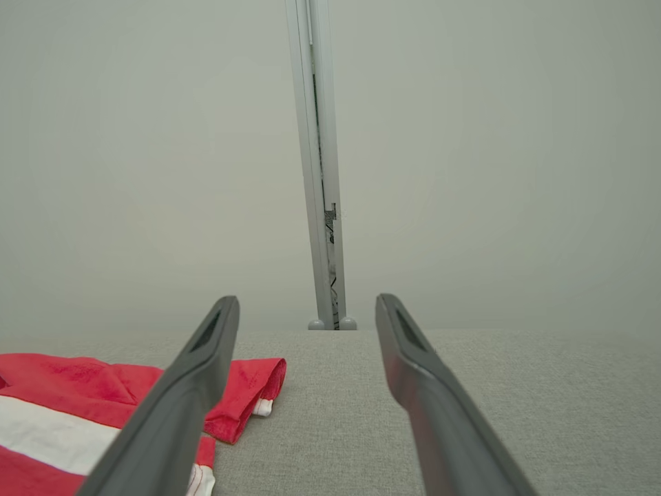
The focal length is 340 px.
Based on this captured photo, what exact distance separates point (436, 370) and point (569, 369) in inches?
14.50

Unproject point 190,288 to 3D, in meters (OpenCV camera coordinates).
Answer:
(-0.324, 0.093, 0.754)

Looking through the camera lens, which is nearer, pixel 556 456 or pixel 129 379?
pixel 556 456

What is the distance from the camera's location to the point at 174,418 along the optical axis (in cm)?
6.2

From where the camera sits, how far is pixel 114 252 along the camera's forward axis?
74.1cm

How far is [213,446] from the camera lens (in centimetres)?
24.9

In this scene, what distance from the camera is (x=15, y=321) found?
0.81 m

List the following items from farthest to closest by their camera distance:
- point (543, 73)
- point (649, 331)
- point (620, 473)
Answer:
point (649, 331)
point (543, 73)
point (620, 473)

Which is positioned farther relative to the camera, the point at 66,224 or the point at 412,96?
the point at 66,224

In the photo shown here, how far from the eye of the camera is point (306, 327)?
766 millimetres

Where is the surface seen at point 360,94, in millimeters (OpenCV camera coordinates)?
(52, -274, 636)

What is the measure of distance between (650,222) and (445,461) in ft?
2.69

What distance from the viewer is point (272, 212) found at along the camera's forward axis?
70.1cm

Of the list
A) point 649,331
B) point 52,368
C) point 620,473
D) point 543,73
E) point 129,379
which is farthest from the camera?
point 649,331

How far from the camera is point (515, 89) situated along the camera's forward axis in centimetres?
61.3

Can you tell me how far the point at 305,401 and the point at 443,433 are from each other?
27.5 cm

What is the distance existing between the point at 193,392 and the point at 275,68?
668 millimetres

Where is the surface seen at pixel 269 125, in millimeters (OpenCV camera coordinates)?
(-117, -233, 657)

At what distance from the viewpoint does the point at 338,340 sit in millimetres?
442

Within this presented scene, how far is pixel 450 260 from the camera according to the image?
0.70m

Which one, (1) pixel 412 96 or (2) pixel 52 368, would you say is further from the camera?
(1) pixel 412 96

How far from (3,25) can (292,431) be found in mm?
929

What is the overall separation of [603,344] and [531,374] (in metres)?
0.13
